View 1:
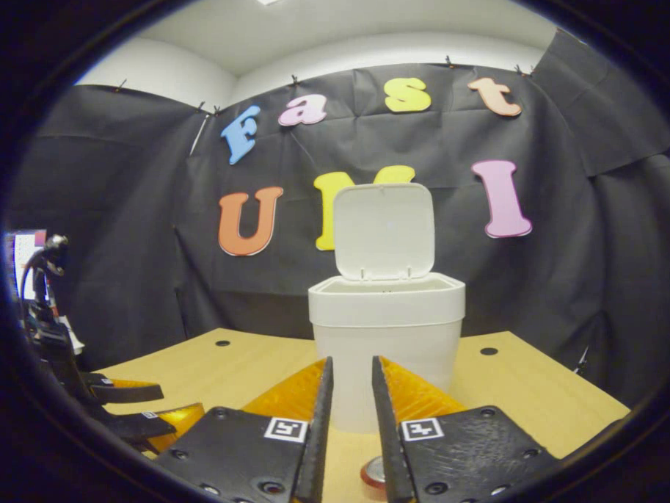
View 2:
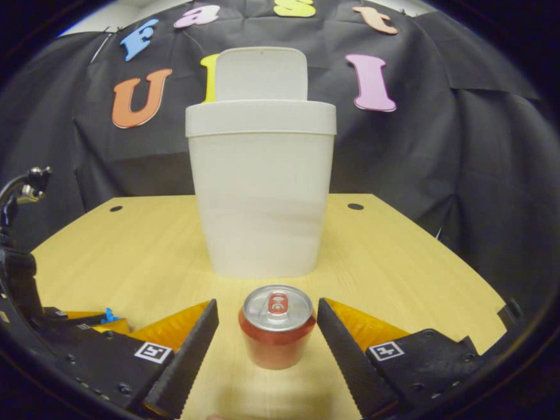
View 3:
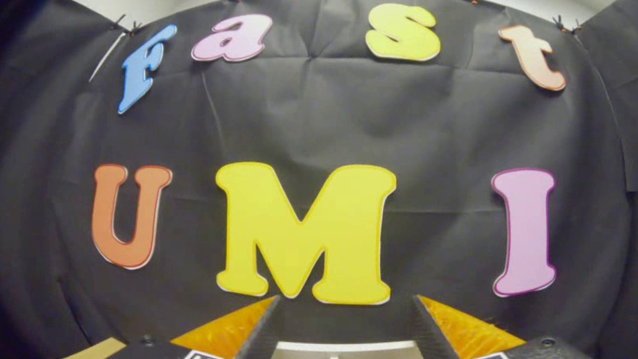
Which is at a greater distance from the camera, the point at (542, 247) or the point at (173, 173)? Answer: the point at (173, 173)
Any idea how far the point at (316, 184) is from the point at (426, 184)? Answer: 8.0 in
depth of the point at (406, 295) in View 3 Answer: 15.8 in
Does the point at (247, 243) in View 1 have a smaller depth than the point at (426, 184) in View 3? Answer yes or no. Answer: no
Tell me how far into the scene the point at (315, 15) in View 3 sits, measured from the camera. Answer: 22.0 in
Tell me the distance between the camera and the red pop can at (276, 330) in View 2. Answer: 4.6 in
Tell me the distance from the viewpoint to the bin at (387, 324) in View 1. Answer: 9.6 in
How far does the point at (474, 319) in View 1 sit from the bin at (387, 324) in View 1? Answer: 22.6 in
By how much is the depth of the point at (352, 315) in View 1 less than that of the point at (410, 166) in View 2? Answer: 16.6 in
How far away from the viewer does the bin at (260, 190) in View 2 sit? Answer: 10.0 in
